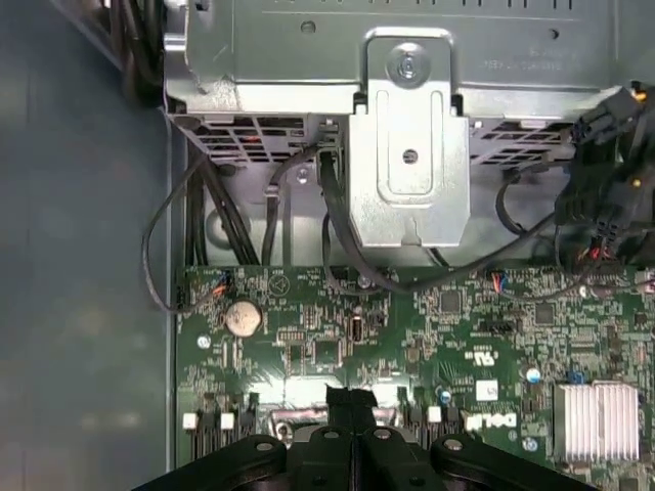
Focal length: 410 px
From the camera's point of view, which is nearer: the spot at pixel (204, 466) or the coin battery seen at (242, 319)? the spot at pixel (204, 466)
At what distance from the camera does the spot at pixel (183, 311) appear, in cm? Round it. 22 cm
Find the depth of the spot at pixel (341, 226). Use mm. 171 mm
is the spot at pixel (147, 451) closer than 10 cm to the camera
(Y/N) N
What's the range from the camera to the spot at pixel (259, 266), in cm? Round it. 24 cm
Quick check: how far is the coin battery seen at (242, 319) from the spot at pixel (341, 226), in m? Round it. 0.10 m
